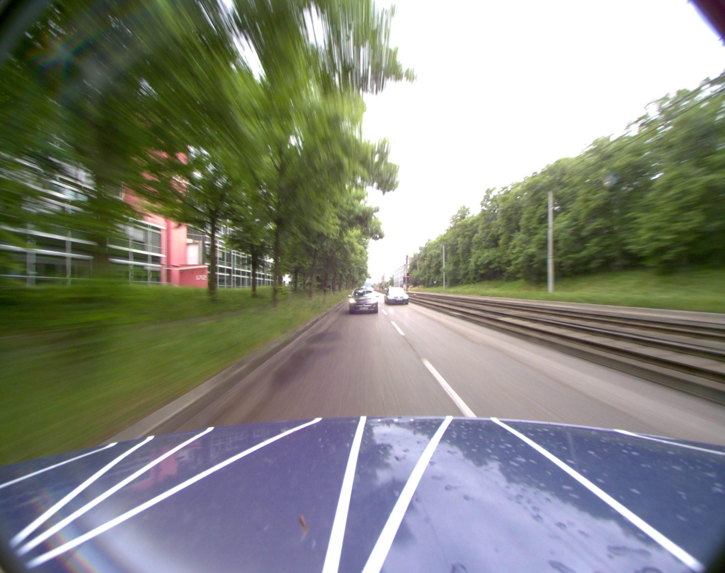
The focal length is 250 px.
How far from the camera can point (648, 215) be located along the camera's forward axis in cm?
1848

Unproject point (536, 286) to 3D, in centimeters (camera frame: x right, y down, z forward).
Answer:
(2132, -37, 3149)

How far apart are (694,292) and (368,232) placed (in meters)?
20.4

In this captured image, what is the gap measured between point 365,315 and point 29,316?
1330 centimetres

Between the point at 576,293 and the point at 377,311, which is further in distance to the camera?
the point at 576,293

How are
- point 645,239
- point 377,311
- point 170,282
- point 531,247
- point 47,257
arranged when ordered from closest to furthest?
point 377,311 < point 645,239 < point 47,257 < point 531,247 < point 170,282

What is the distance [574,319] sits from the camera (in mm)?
10730

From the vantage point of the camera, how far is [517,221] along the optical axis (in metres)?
38.1

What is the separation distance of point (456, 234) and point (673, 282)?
43055 millimetres

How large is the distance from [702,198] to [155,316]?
104 ft

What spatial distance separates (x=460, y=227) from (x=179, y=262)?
181ft

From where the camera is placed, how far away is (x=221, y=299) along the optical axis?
17.3m

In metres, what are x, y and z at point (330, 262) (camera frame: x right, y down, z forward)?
(-3.05, -2.53, 23.51)

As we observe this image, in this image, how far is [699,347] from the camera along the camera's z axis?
21.5ft

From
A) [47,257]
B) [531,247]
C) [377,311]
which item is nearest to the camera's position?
[377,311]

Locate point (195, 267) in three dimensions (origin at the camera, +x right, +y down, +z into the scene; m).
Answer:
(-25.41, -3.32, 38.41)

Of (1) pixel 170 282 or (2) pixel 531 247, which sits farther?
(1) pixel 170 282

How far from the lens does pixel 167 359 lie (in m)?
3.88

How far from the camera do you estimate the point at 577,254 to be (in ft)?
81.8

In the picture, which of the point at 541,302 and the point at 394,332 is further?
the point at 541,302

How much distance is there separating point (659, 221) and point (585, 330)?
56.7 feet

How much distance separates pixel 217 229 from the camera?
17.5 metres

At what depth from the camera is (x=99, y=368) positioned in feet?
9.52
